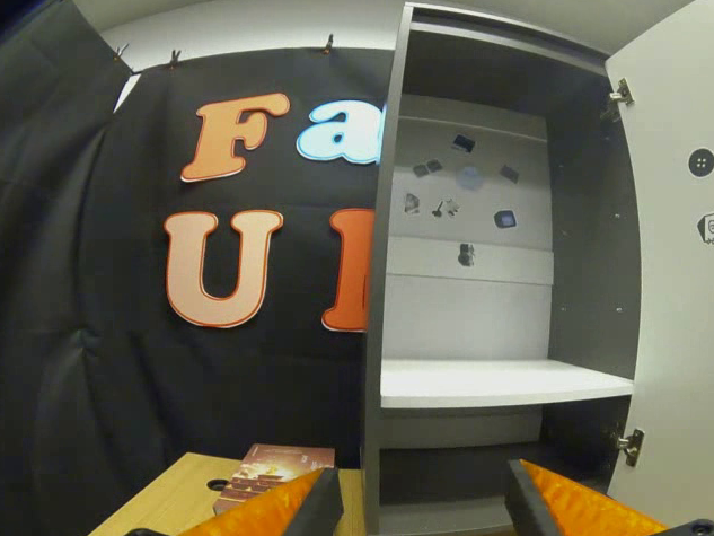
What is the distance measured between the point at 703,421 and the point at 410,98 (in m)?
0.817

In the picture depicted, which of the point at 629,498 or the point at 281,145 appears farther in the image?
the point at 281,145

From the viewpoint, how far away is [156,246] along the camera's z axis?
836mm

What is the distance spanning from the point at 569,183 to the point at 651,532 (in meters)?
0.689

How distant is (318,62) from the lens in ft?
3.097

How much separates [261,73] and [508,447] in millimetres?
1269

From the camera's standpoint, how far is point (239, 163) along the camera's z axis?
0.865m

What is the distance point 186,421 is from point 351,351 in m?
0.479

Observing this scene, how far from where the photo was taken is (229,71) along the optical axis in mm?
942

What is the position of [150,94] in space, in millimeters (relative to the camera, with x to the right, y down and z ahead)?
(-711, -671, 929)

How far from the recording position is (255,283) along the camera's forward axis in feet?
2.610

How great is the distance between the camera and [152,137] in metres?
0.896

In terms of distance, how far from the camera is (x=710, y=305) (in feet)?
0.792

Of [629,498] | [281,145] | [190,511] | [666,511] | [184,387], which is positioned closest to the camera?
[666,511]

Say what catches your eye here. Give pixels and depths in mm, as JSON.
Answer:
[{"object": "cabinet", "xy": [486, 269], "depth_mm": 639}]

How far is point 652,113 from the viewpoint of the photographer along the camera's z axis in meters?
0.331

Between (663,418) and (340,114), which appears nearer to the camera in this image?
(663,418)

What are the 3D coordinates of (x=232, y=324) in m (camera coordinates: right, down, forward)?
(-0.288, 0.138, 0.786)
